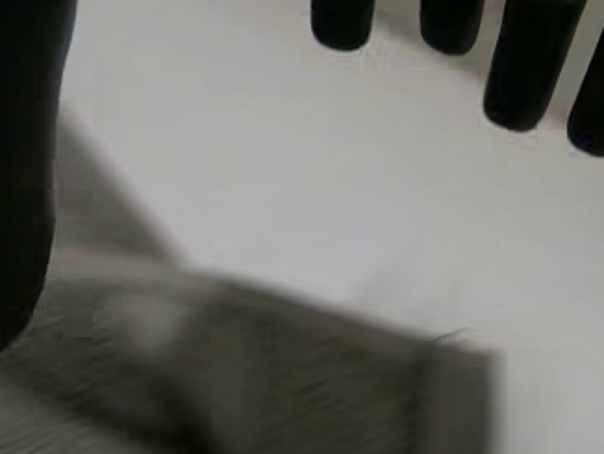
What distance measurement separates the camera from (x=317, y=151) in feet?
1.518

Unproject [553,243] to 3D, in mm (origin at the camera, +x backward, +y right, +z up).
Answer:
(-453, 157, -11)

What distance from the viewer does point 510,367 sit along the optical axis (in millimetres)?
318

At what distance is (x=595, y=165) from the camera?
1.972 ft

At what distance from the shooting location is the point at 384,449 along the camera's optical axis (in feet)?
0.827

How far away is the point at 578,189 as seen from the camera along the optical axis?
1.779 ft

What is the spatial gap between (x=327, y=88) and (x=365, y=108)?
0.034 m

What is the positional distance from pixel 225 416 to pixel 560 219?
1.066 feet

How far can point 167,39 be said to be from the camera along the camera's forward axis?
53.4cm

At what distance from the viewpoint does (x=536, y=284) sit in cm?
39.8

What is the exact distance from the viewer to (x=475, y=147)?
547 mm

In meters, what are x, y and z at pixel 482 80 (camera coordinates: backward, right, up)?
(-0.663, 0.163, 0.131)

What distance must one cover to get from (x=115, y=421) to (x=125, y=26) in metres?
0.372

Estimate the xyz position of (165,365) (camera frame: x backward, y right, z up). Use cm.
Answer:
(-24.8, -4.6, -4.7)

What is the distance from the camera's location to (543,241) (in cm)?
44.9
